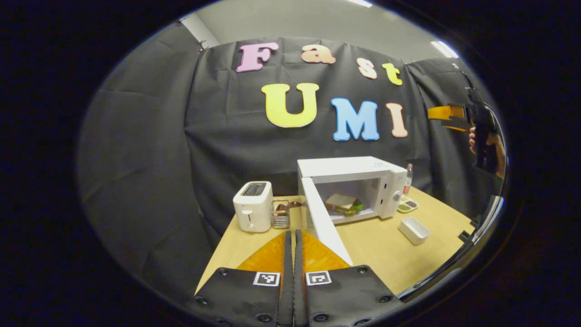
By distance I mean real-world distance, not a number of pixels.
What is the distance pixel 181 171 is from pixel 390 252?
1.109 metres

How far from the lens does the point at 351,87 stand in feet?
2.692

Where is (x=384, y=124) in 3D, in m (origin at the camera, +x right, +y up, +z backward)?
(0.714, 0.356, -0.883)

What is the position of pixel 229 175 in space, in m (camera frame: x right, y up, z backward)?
(-0.375, -0.062, -0.845)

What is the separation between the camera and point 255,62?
739 millimetres

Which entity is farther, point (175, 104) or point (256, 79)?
point (256, 79)

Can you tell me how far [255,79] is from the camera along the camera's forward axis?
29.70 inches

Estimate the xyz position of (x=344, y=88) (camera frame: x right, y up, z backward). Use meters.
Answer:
(0.380, 0.610, -0.821)

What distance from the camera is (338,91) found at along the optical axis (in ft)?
2.703

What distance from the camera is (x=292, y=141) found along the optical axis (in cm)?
83.8

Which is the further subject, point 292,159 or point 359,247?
point 292,159

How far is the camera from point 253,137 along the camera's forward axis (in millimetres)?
803

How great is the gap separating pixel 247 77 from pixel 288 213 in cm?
93.0

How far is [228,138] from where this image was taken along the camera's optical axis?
78.7cm

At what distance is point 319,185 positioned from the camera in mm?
716

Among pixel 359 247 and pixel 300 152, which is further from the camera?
pixel 300 152

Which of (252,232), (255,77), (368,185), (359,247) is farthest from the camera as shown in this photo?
(255,77)

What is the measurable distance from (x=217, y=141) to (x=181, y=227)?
627 millimetres

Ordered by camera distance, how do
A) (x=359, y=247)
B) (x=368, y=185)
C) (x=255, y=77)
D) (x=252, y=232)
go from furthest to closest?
(x=255, y=77) > (x=368, y=185) > (x=252, y=232) > (x=359, y=247)

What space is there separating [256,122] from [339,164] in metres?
0.527

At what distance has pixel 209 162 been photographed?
2.648 ft

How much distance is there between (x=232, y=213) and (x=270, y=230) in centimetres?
44.5

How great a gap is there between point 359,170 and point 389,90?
97.6 centimetres
